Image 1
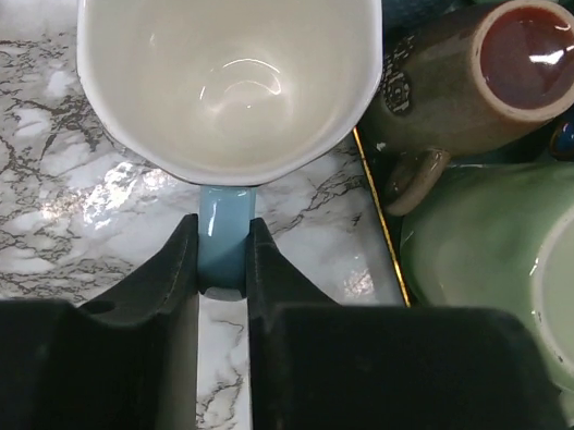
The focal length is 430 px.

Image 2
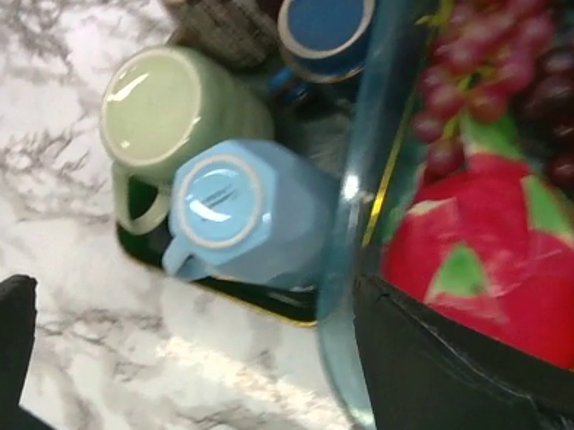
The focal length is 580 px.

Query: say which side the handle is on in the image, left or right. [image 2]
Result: Left.
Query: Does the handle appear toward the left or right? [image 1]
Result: Right.
